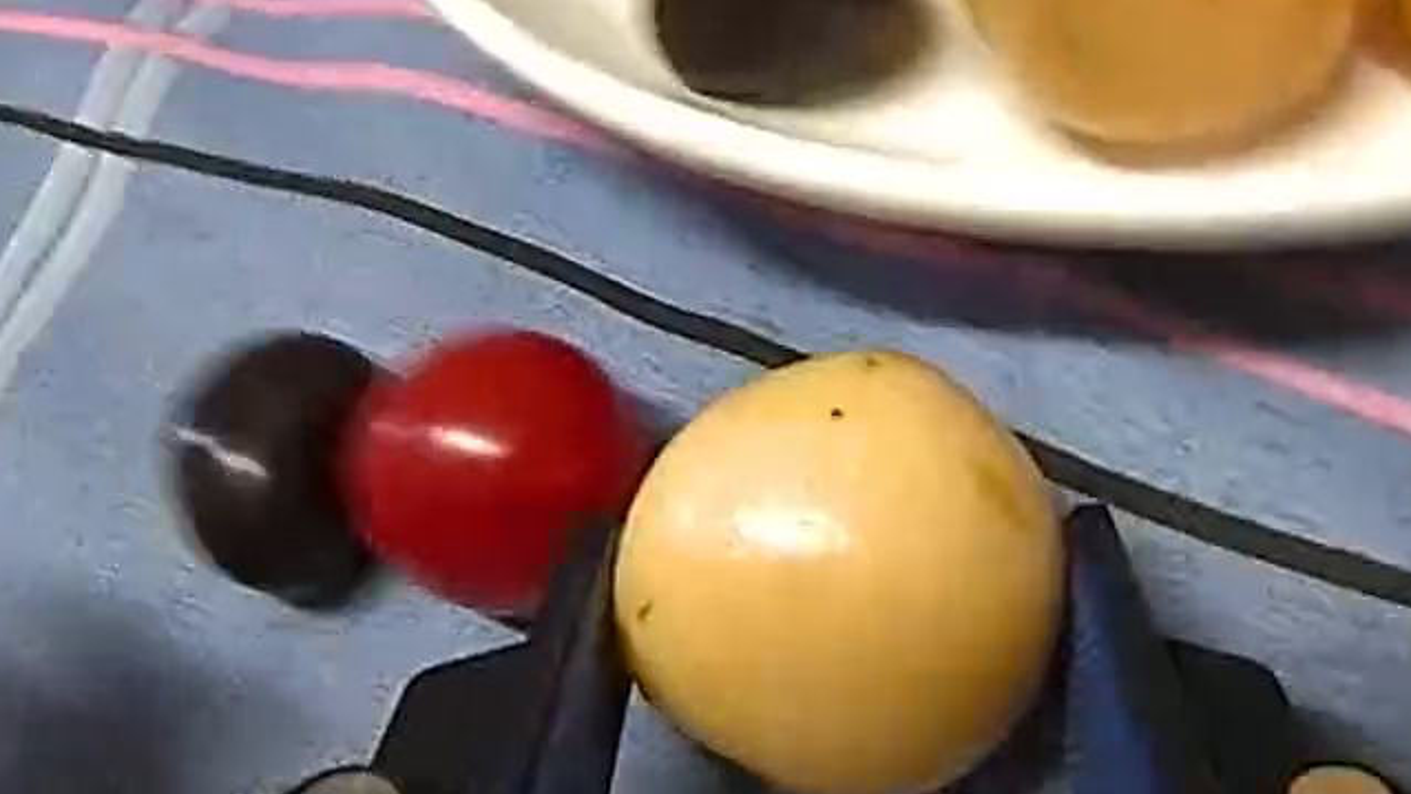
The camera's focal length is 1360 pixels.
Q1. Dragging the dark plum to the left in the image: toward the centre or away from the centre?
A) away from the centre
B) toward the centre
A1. A) away from the centre

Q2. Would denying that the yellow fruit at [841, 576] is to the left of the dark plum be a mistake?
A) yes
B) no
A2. B) no

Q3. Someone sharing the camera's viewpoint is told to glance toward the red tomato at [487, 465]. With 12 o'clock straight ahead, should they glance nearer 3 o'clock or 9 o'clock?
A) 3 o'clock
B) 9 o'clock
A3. B) 9 o'clock

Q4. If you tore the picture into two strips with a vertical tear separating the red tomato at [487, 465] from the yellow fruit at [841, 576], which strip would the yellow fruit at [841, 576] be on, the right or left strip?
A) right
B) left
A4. A) right

